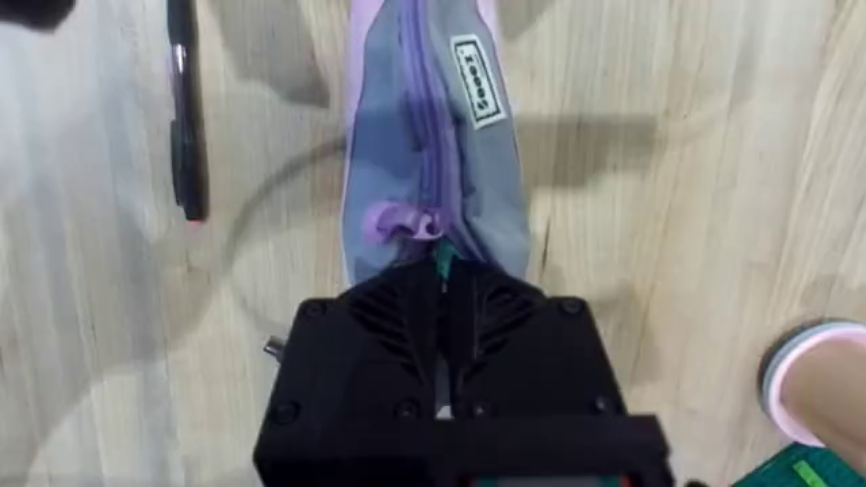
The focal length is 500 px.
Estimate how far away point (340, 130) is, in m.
0.274
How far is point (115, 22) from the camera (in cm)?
26.1
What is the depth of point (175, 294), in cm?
29.9
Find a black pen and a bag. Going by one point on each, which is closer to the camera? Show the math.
Black pen: pixel (187, 141), depth: about 27.0 cm
Bag: pixel (430, 191), depth: about 20.0 cm
Comparison: 20.0 < 27.0
Closer: bag
